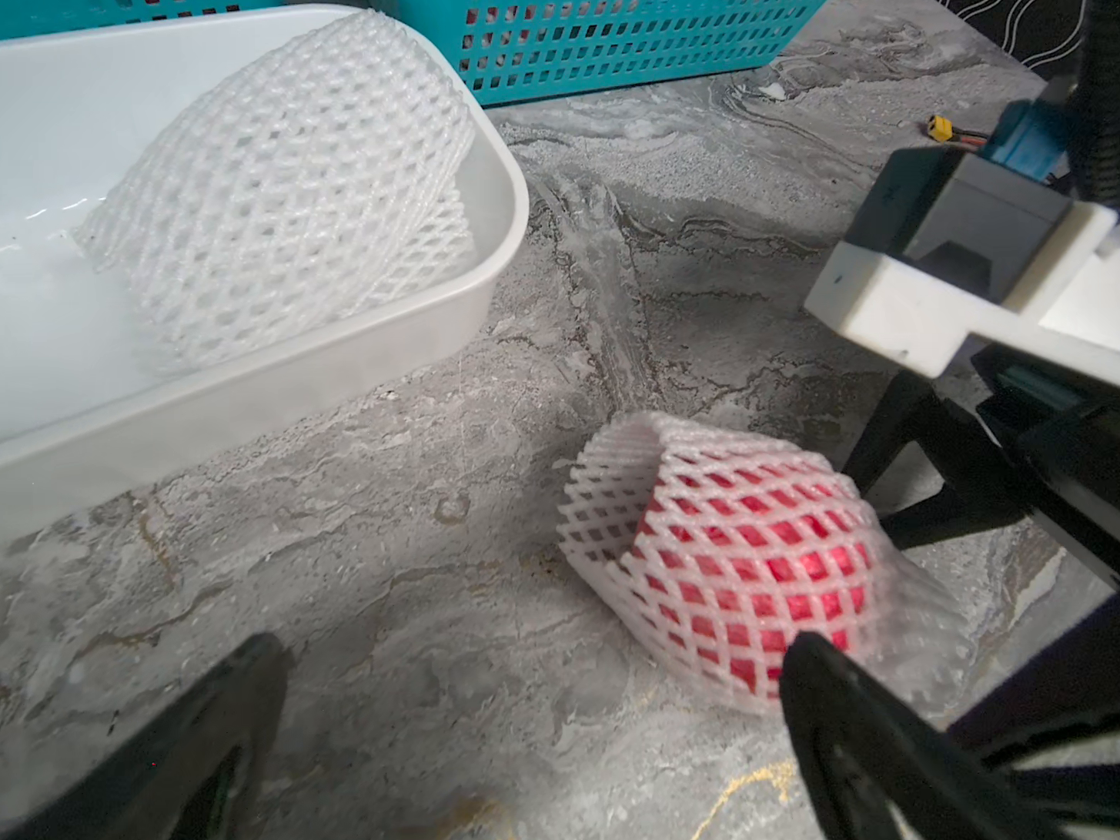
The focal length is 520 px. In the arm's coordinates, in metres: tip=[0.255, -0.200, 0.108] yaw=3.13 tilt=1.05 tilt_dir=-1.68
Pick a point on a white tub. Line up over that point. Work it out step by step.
White tub: pixel (323, 388)
Going straight down, the gripper lands at: (489, 694)
Error right in the picture ≈ -0.068 m
Error up in the picture ≈ 0.088 m
Picture right, in the arm's axes = (cos(yaw), sin(yaw)) = (cos(3.13), sin(3.13)) = (-1.000, 0.012)
Picture up, in the arm's axes = (-sin(yaw), cos(yaw)) = (-0.012, -1.000)
Move = error right * picture right + error up * picture up = -0.068 * (-1.000, 0.012) + 0.088 * (-0.012, -1.000) = (0.067, -0.089) m
Goal = tip + move = (0.255, -0.200) + (0.067, -0.089) = (0.322, -0.289) m
Length of the move = sqrt(0.067^2 + (-0.089)^2) = 0.111 m
Already lined up (within 0.02 m)? 0.111 >= 0.02, so no
